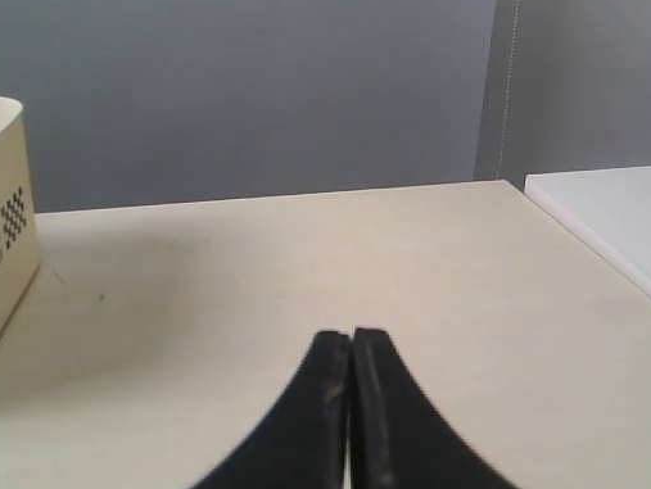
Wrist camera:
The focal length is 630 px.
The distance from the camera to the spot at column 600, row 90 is 38.7 inches.
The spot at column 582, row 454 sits 14.6 inches from the camera.
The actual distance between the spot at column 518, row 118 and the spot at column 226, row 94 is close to 18.5 inches.
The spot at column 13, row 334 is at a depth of 18.9 inches.
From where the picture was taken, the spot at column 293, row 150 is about 37.8 inches away.
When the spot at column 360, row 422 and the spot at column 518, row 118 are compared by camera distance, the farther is the spot at column 518, row 118.
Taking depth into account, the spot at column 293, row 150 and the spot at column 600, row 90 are 19.7 inches apart.
